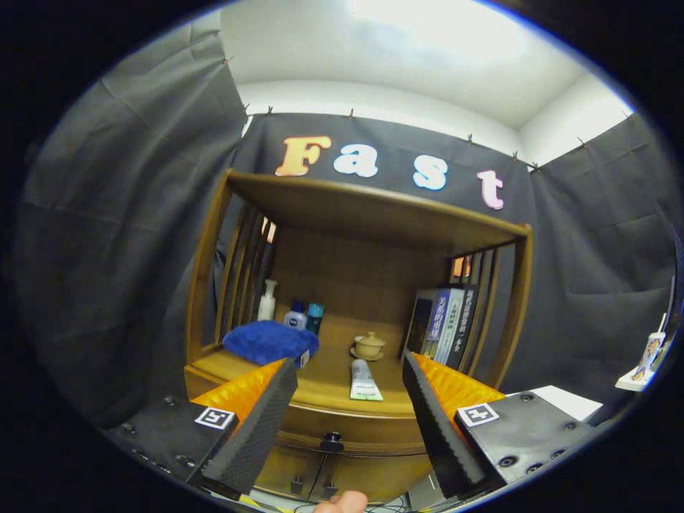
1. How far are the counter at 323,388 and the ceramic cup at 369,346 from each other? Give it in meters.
0.230 m
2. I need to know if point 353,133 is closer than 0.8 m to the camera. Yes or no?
no
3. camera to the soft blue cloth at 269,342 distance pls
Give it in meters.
0.444 m
